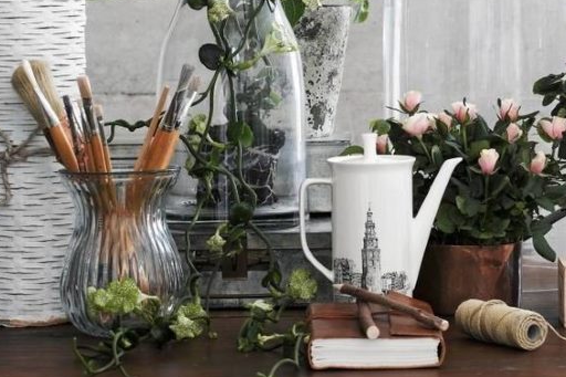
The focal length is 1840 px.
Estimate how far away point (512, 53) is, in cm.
298.3
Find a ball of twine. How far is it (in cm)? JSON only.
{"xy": [509, 325], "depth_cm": 229.2}
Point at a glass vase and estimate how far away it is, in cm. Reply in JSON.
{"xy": [239, 93], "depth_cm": 251.6}
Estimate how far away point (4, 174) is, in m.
2.44
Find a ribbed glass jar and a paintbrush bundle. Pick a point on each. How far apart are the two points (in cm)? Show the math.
Ribbed glass jar: at (119, 242), depth ~ 234.5 cm
Paintbrush bundle: at (96, 158), depth ~ 237.1 cm
Gap across the image ~ 11.1 cm
Depth gap = 237.1 - 234.5 = 2.6 cm
Straight-line distance = sqrt(gap across the image**2 + depth gap**2) = sqrt(11.1**2 + 2.6**2) = 11.4 cm
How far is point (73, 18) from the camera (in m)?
2.47
